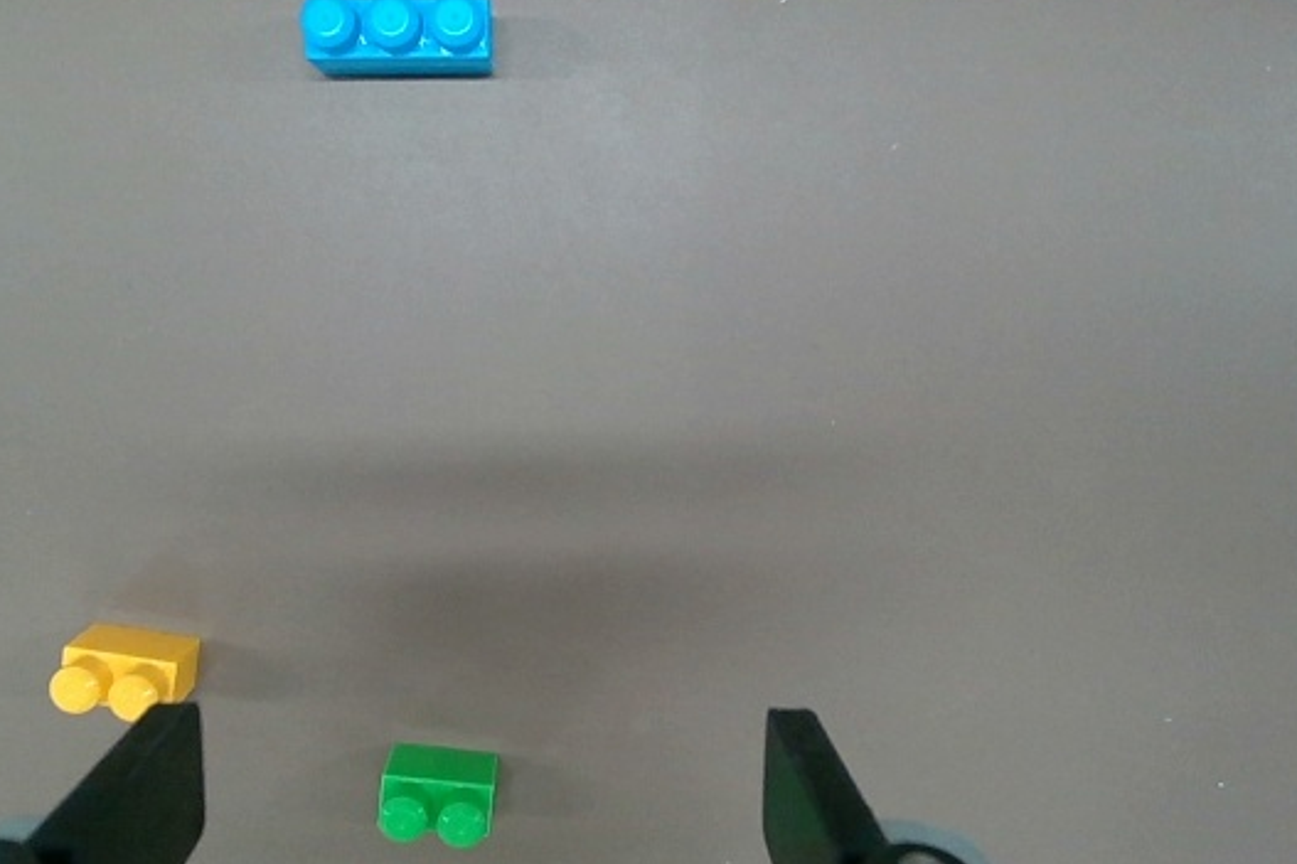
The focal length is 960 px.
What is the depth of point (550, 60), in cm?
52.4
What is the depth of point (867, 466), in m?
0.550
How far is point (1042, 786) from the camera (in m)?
0.574
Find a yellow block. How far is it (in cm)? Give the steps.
Pixel: (134, 665)
Endpoints: (62, 664), (192, 682)
Apparent size = sqrt((192 - 62)**2 + (682 - 664)**2) = 131 px
Actual size ~ 6.8 cm
Distance from the camera = focal length * actual size / apparent size = 960 * 6.8 / 131 = 49.8 cm
